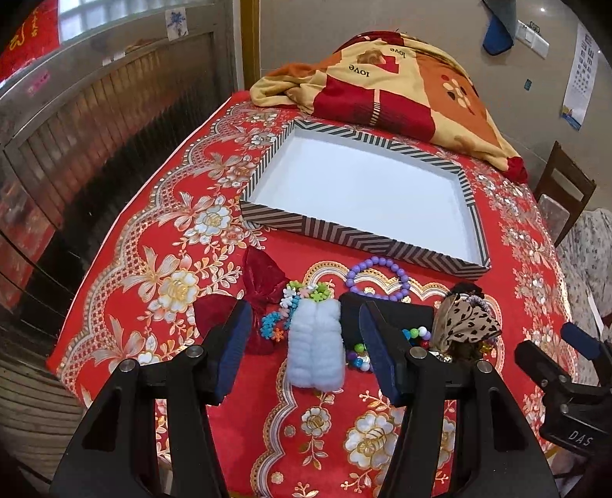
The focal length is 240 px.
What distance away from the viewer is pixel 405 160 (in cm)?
39.0

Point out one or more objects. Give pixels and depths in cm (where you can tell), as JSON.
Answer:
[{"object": "leopard bow", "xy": [464, 320], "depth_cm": 19.4}, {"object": "slatted cabinet", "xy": [75, 151]}, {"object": "white fluffy scrunchie", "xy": [316, 345], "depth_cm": 18.4}, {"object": "black band", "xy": [388, 312]}, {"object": "red velvet bow", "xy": [265, 295], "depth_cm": 22.8}, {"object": "striped box tray", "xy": [348, 235], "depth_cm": 26.1}]

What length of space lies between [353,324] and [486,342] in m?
0.186

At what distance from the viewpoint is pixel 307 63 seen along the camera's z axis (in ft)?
2.231

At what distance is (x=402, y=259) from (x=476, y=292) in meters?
0.110

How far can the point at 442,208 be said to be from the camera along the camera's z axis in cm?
33.8

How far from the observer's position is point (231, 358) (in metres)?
0.084

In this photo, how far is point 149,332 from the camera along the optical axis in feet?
0.683

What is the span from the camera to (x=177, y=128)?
1.630 feet

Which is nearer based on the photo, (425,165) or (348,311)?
(348,311)

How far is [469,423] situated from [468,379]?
0.019 meters

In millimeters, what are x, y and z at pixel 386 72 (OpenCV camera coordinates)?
(205, -450, 462)

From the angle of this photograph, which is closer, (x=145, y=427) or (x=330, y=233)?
(x=145, y=427)

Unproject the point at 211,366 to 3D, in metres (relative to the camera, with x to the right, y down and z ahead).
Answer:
(-0.033, 0.041, 0.071)

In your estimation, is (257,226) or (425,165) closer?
(257,226)

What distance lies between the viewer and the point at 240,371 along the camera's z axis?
200 millimetres

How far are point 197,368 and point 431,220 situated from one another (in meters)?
0.347

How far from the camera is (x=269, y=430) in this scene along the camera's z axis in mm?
170
